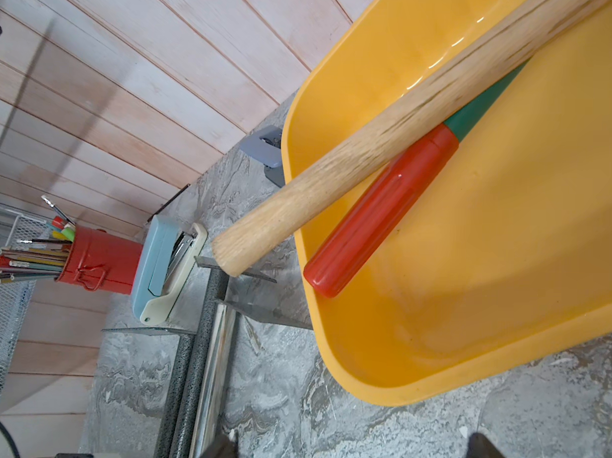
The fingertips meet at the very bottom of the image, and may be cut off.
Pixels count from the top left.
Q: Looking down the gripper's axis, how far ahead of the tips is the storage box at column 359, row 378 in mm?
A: 66 mm
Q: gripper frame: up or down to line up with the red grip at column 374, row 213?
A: up
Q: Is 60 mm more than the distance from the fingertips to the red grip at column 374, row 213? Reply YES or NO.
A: NO
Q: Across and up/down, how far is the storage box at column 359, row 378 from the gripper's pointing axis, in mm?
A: 3 mm to the right; 37 mm down
